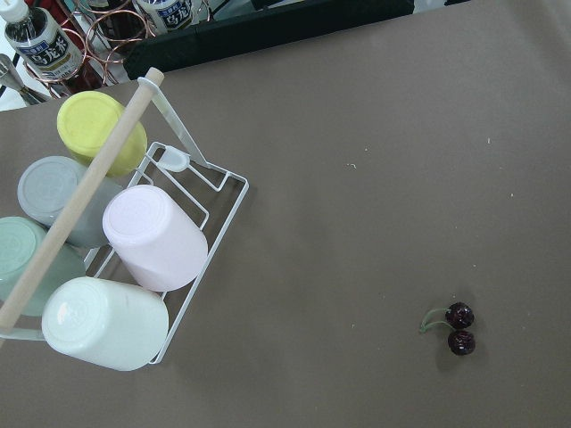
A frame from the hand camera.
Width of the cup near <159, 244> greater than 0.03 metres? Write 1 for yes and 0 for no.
1
